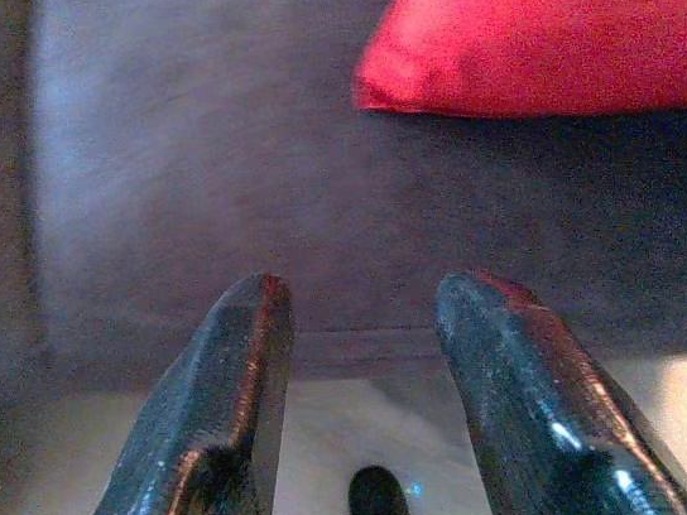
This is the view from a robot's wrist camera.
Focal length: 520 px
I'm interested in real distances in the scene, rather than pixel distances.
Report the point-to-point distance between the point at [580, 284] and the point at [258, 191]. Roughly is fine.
8 inches

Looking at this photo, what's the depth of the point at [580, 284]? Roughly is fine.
12 inches

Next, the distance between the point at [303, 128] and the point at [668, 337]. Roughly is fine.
11 inches

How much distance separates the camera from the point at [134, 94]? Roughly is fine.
12 inches

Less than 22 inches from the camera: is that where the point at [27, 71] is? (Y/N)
Y

